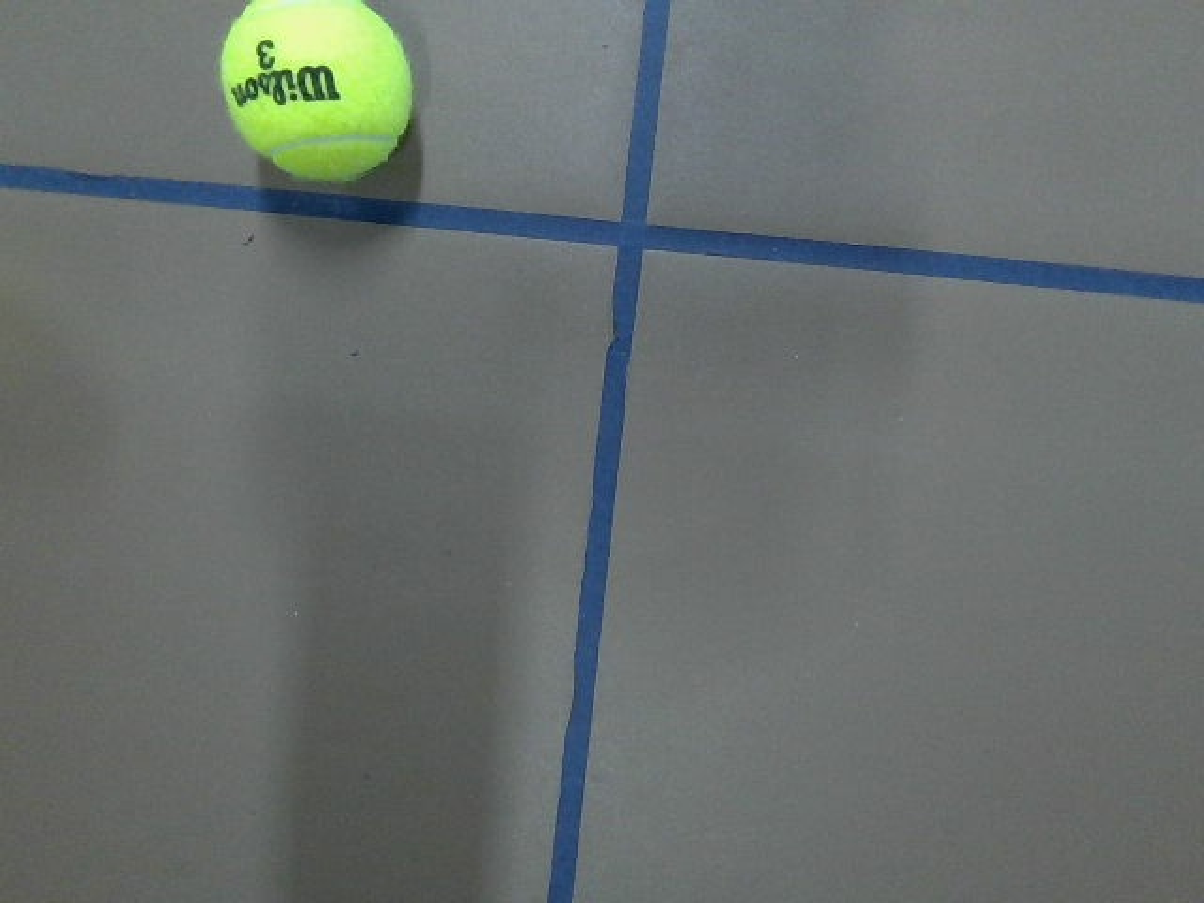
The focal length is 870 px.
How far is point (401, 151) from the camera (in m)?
0.36
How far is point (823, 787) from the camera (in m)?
0.36
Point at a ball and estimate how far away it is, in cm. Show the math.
Position in the image: (315, 70)
Edges: (224, 91), (411, 91)
Size in pixels = 411 − 224 = 187 px
True size ≈ 6.5 cm
Depth = focal length × true size / size in pixels = 870 × 6.5 / 187 = 30.2 cm
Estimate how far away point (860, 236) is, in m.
0.35
